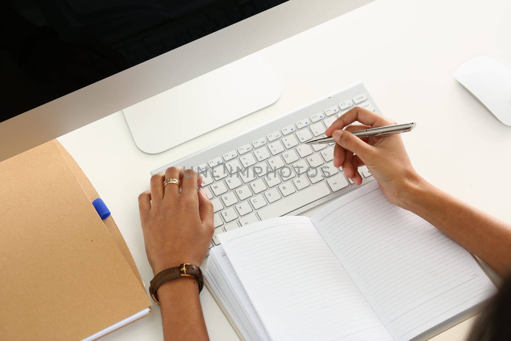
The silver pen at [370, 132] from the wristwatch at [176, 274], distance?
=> Approximately 10.8 inches
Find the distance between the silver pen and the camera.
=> Approximately 27.8 inches
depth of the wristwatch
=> Approximately 25.9 inches
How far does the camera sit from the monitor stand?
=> Approximately 30.4 inches
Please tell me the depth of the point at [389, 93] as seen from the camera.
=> Approximately 31.3 inches
